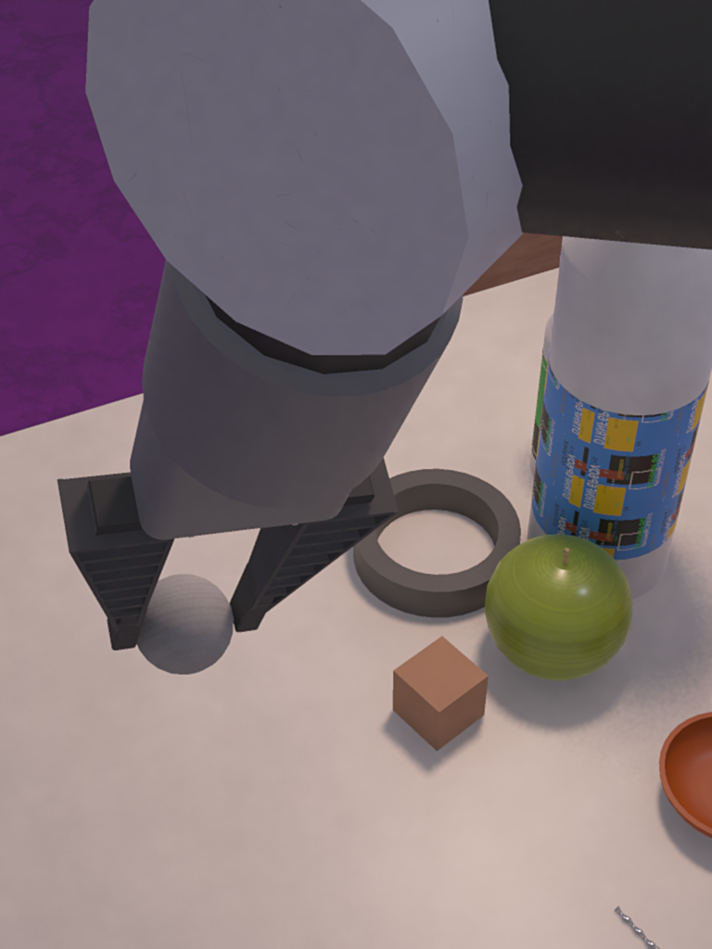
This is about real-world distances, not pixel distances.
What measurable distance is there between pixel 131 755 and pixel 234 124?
1.884 ft

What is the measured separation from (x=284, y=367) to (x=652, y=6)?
5.10 inches

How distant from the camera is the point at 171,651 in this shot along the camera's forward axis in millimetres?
536

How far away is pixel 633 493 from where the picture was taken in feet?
2.545

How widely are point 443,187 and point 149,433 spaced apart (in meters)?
0.187

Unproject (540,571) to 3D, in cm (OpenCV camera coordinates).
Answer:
(10.1, 5.3, 76.3)

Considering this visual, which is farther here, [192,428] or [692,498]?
[692,498]

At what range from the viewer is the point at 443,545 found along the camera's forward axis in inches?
34.56

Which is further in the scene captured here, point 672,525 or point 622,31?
point 672,525

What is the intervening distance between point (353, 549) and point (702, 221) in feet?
2.093

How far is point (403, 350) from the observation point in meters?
0.325

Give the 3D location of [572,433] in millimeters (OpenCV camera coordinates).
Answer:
(118, -23, 762)

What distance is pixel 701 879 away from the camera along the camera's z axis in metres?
0.714

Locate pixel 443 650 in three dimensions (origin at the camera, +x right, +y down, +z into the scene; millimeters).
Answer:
(49, 97, 773)

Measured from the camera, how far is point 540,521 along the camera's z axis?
0.832 m

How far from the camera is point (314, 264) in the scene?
0.257 m

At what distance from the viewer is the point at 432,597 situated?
823mm

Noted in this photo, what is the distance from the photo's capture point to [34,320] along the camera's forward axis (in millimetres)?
2160

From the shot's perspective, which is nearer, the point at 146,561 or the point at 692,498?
the point at 146,561

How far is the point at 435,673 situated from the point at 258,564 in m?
0.270

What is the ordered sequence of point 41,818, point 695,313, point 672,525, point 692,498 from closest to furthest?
1. point 695,313
2. point 41,818
3. point 672,525
4. point 692,498

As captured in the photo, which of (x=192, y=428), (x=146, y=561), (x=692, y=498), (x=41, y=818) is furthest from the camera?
(x=692, y=498)

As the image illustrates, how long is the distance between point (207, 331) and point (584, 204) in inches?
4.34
